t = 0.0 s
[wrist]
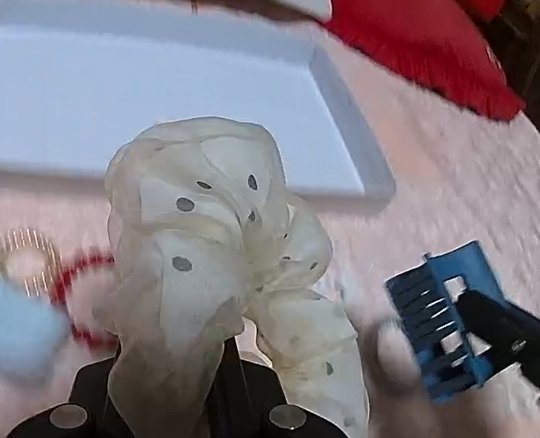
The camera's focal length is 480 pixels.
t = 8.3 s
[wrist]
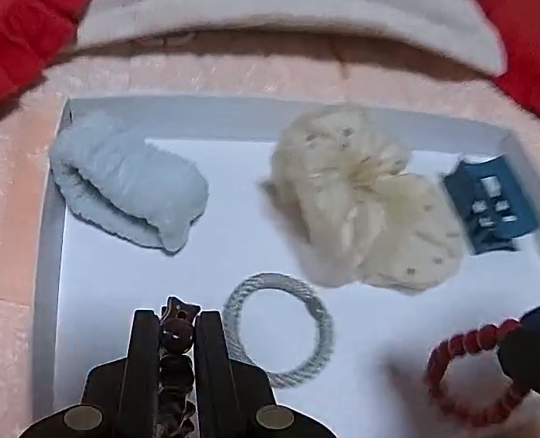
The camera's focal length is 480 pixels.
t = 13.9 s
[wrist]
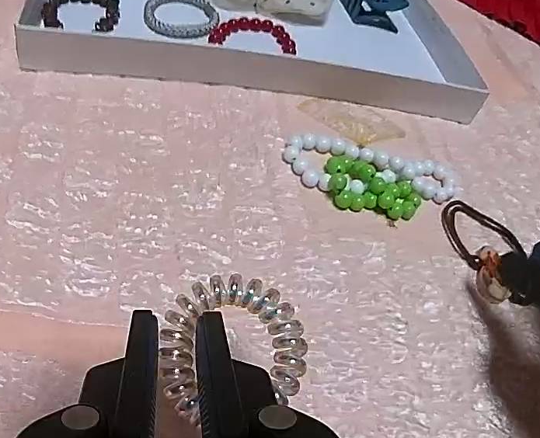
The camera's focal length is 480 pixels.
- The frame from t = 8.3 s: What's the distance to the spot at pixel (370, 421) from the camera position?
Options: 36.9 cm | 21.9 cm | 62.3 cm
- 21.9 cm
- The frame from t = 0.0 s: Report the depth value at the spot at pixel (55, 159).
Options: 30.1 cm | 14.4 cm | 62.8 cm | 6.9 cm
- 30.1 cm
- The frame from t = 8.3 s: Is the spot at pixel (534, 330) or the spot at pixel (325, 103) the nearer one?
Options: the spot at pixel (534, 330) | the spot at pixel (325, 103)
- the spot at pixel (534, 330)
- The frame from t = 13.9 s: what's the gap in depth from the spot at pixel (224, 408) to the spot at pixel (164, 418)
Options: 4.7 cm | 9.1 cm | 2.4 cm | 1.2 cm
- 9.1 cm
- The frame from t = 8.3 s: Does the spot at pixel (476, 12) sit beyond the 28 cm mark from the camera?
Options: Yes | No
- Yes
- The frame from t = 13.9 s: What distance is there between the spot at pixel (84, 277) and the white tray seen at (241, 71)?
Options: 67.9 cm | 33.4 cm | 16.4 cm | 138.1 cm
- 16.4 cm
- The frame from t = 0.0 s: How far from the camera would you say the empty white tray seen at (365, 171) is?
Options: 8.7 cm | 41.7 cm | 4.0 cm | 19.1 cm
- 41.7 cm
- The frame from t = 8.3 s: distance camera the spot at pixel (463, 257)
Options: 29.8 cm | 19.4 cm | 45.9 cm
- 29.8 cm
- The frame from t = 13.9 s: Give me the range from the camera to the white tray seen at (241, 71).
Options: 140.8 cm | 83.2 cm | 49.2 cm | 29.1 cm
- 29.1 cm
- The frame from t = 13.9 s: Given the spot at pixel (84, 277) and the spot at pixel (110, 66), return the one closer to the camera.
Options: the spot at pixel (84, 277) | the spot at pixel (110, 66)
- the spot at pixel (84, 277)
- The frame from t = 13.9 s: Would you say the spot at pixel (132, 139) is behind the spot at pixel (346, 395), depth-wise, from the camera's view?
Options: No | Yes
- Yes
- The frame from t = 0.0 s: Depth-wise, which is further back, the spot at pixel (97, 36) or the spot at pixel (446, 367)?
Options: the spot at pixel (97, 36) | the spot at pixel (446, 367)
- the spot at pixel (97, 36)
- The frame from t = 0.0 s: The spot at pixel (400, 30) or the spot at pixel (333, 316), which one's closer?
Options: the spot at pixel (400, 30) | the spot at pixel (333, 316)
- the spot at pixel (333, 316)
